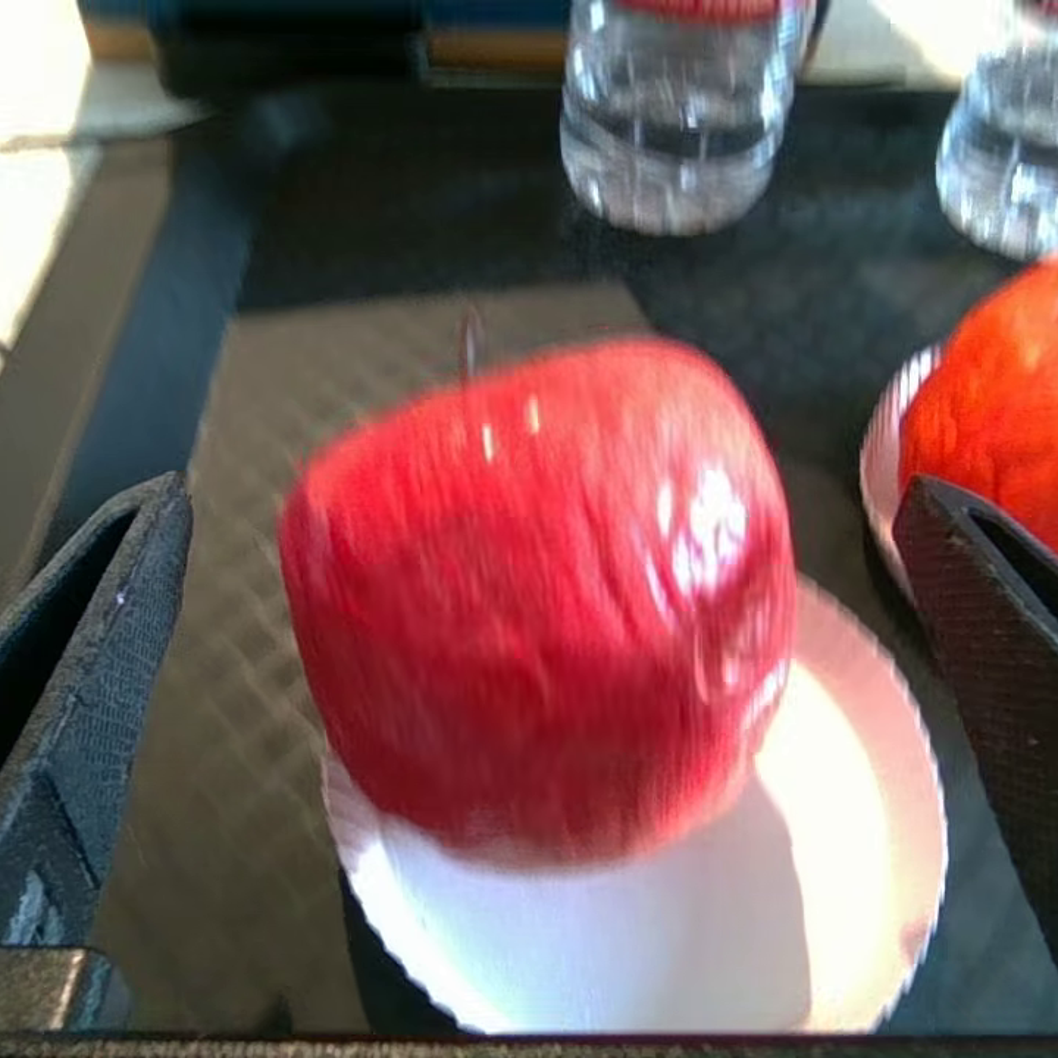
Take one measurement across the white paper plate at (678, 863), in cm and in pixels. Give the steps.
Actual size ≈ 9.8 cm
Edge pixels: (404, 968), (937, 765)
Size in pixels = sqrt((937 - 404)^2 + (968 - 765)^2) = 570 px
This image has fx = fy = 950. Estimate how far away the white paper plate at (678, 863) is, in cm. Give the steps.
Distance from the camera = focal length * actual size / size in pixels = 950 * 9.8 / 570 = 16.3 cm
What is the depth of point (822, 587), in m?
0.211
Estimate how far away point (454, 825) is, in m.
0.126
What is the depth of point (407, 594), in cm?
11.7
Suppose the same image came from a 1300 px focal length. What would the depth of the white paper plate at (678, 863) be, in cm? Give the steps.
Distance from the camera = focal length * actual size / size in pixels = 1300 * 9.8 / 570 = 22.4 cm
